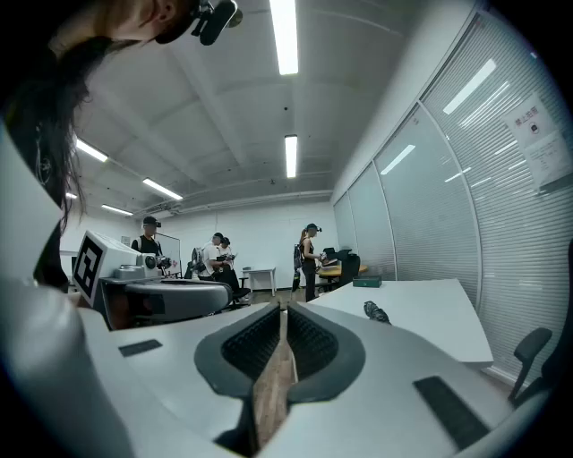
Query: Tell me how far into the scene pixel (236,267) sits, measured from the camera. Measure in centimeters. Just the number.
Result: 358
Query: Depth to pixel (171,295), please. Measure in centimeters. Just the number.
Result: 9
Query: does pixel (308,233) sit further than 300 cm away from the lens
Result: nope
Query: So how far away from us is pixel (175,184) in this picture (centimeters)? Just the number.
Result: 338
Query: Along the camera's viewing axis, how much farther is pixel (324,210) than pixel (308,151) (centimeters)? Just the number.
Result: 79
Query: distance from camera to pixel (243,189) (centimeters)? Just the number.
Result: 392
